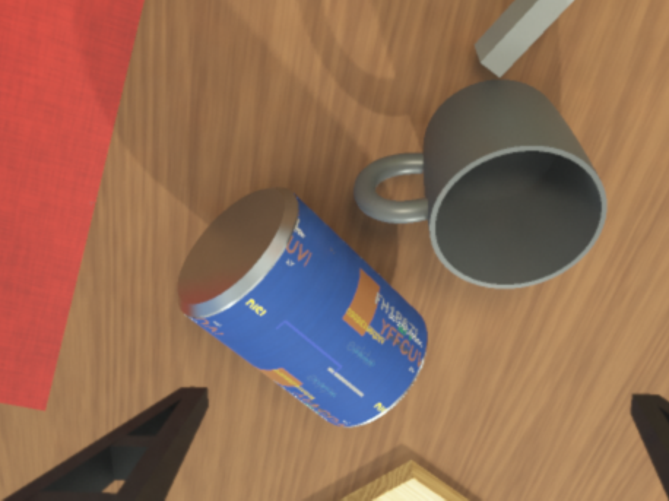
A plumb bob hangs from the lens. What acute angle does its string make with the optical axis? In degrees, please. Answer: About 39°
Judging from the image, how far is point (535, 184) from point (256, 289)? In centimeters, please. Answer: About 15 centimetres
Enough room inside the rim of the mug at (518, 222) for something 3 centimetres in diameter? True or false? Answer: True
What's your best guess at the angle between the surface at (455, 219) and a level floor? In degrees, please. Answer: About 86°
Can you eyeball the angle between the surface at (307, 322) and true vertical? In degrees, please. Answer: About 65°
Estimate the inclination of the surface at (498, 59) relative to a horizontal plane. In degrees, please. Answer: About 0°
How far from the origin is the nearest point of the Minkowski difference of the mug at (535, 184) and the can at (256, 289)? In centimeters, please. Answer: About 2 centimetres
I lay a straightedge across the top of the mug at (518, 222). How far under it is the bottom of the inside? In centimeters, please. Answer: About 6 centimetres
